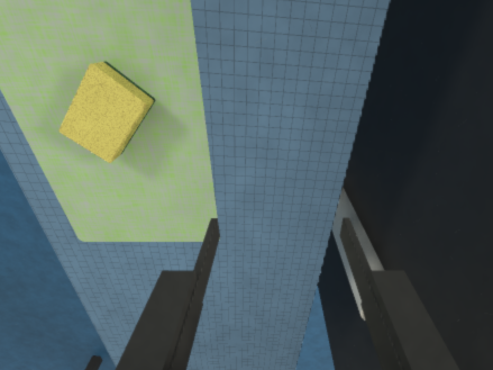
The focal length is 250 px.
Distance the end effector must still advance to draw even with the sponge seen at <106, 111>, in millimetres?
192 millimetres.
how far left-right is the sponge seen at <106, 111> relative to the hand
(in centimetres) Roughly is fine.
Left: 20 centimetres.
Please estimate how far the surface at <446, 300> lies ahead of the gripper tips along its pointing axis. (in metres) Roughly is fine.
0.14 metres.
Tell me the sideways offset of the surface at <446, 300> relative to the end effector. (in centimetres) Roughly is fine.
Right: 28 centimetres.
